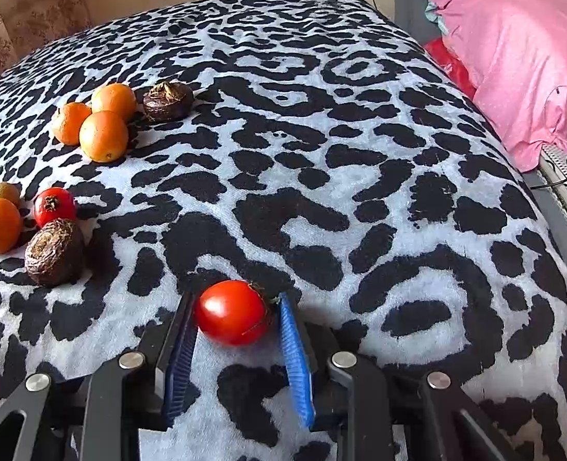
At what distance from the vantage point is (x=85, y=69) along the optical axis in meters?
0.312

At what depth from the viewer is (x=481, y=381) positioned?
0.333ft

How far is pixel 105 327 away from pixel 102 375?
0.075 m

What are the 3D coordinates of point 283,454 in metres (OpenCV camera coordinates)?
(0.003, 0.080, 0.094)

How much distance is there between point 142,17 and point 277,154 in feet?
1.599

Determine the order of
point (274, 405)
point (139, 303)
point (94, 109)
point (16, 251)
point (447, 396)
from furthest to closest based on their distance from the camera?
point (94, 109) > point (16, 251) > point (139, 303) > point (274, 405) > point (447, 396)

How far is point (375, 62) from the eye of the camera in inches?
10.32

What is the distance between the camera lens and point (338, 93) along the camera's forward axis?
23.4 centimetres

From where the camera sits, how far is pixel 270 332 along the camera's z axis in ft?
0.415

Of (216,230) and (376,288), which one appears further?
(216,230)

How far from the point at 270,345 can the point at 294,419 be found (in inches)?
1.28

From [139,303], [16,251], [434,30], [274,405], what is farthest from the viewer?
[434,30]

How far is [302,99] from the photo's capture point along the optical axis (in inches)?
9.14

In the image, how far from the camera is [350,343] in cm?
12.1

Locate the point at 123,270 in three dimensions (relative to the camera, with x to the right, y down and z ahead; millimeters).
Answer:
(-81, 21, 146)

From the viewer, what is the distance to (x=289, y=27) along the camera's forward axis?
327 mm

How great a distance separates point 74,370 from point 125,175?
13.2cm

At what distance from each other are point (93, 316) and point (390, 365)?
0.134 m

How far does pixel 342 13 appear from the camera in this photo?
358mm

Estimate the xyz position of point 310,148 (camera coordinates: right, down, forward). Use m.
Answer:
(0.018, -0.051, 0.196)

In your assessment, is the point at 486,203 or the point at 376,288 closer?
the point at 376,288

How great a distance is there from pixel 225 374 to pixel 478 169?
188mm

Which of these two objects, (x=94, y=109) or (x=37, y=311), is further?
(x=94, y=109)
